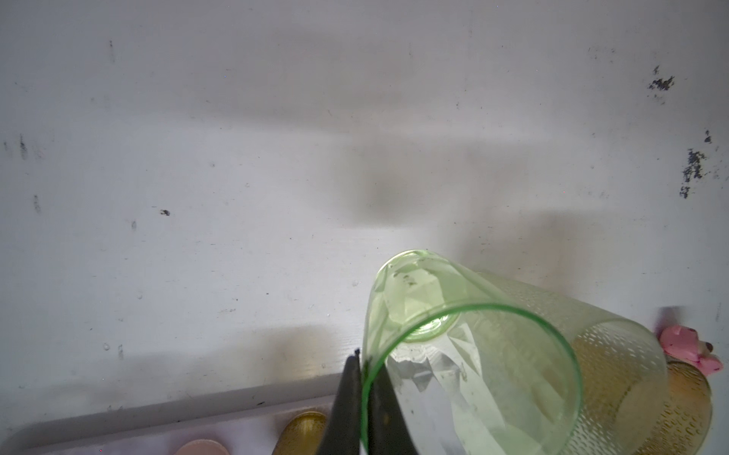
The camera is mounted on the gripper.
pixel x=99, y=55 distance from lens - 179 millimetres.
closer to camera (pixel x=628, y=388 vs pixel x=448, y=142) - Pixel x=628, y=388.
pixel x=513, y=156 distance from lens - 231 millimetres.
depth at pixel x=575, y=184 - 242 millimetres.
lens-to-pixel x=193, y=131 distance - 192 millimetres.
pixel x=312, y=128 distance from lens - 204 millimetres.
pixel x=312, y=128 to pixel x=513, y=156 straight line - 178 millimetres.
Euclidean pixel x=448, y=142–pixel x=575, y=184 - 133 millimetres.
